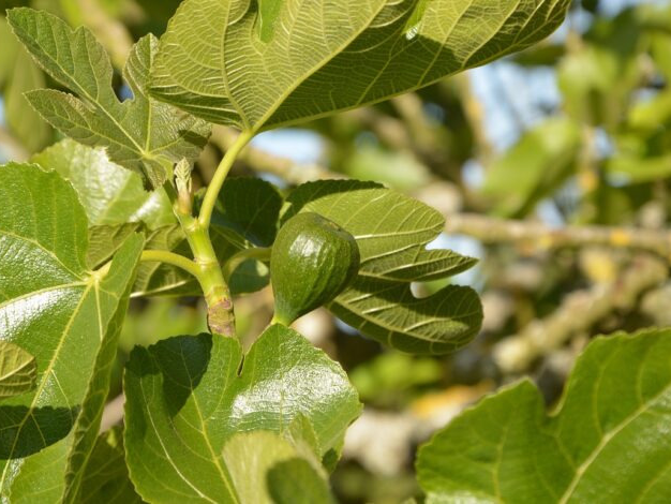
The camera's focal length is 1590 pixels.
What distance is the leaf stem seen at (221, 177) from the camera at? 55 cm.
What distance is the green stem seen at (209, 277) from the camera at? 54 cm.
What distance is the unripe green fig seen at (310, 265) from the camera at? 53 cm.
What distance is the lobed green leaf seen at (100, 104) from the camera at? 55 cm.
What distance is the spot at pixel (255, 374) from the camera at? 53 cm.
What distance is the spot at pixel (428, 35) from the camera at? 53 cm.
